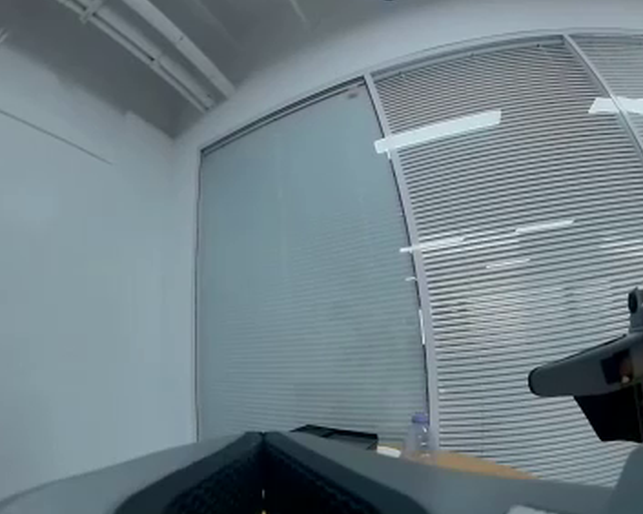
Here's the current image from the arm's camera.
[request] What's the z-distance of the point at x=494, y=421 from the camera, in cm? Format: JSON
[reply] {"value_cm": 79.9}
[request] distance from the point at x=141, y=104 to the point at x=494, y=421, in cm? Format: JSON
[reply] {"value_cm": 267.3}
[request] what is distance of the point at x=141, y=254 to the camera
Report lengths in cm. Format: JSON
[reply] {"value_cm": 135.2}
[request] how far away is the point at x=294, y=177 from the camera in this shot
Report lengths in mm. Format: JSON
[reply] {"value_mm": 1377}
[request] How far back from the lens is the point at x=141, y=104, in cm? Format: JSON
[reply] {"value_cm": 164.0}
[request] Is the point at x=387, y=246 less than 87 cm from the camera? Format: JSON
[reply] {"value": false}
